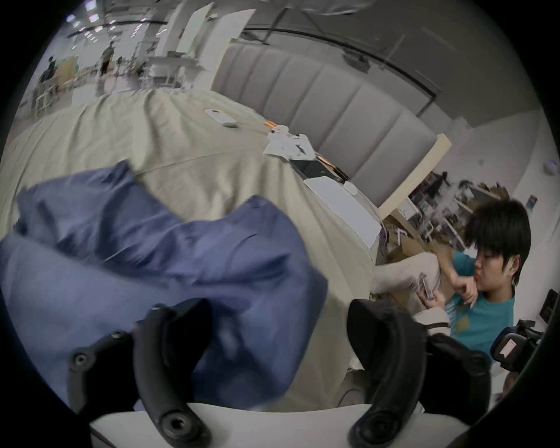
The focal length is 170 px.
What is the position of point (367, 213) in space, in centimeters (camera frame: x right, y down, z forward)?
(23.8, -3.0, 41.5)

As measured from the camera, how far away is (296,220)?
0.811 ft

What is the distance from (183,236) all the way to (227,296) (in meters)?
0.07

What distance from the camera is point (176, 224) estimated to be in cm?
13.7

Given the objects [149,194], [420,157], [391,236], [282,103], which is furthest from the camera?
[391,236]

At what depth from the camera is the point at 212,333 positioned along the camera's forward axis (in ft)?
0.30

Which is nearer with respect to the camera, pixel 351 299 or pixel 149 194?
pixel 149 194

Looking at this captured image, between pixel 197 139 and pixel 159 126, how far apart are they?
0.10 meters

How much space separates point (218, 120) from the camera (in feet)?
1.25

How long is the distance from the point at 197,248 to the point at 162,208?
0.231ft

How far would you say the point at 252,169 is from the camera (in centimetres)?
28.7

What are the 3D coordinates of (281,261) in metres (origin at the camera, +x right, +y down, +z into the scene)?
(0.001, 0.028, 0.125)

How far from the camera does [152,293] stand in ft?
0.30

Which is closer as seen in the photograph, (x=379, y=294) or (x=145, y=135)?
(x=145, y=135)

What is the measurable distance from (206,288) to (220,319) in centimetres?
2.4

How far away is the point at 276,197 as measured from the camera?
0.867ft

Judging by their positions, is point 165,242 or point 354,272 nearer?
point 165,242

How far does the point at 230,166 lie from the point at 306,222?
0.515 feet

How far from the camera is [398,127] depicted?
387 millimetres

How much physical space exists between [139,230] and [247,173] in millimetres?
195

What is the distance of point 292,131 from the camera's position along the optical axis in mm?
596

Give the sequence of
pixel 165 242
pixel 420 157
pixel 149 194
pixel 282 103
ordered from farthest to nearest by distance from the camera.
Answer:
pixel 282 103 > pixel 420 157 > pixel 149 194 > pixel 165 242

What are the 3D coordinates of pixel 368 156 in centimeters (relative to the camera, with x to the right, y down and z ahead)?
(30.0, -23.4, 48.6)
